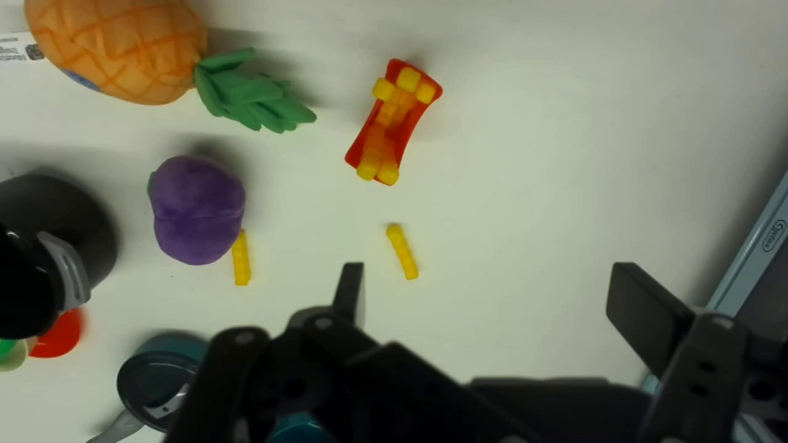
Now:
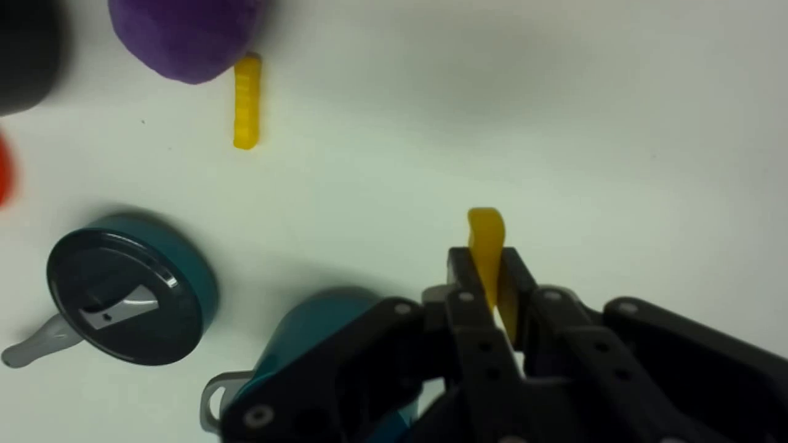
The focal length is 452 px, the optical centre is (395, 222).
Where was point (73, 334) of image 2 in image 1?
[137, 423]
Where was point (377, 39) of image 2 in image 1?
[315, 211]
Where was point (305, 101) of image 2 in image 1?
[277, 251]
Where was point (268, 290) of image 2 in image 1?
hidden
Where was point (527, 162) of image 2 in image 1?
[424, 265]
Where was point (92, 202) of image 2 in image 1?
[141, 331]
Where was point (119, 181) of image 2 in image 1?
[159, 314]
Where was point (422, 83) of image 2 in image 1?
[348, 231]
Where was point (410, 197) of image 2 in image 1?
hidden
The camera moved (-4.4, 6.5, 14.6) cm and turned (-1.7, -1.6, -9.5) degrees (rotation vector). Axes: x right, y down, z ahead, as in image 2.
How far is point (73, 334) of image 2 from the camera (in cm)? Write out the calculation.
Match in image 1: (137, 423)
Lens distortion: small
With the camera's turn undone = (137, 423) rotated by (1.7, 1.6, 9.5) degrees = (129, 361)
Disparity in x = 129 − 73 = 56 px
Pixels from centre = 129 − 395 = -266 px
Depth = (focal length × move right − pixels from centre × move ahead) / disparity = (452 × (-4.4) − (-266) × 14.6) / 56 = (-1988.8 − (-3883.6)) / 56 = 1894.8 / 56 = 33.8 cm
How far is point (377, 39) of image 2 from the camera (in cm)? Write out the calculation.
Match in image 1: (315, 211)
Lens distortion: small
With the camera's turn undone = (315, 211) rotated by (1.7, 1.6, 9.5) degrees = (332, 186)
Disparity in y = 186 − 39 = 147 px
Pixels from centre = 186 − 222 = -36 px
Depth = (focal length × move down − pixels from centre × move ahead) / disparity = (452 × 6.5 − (-36) × 14.6) / 147 = (2938 − (-525.6)) / 147 = 3463.6 / 147 = 23.6 cm
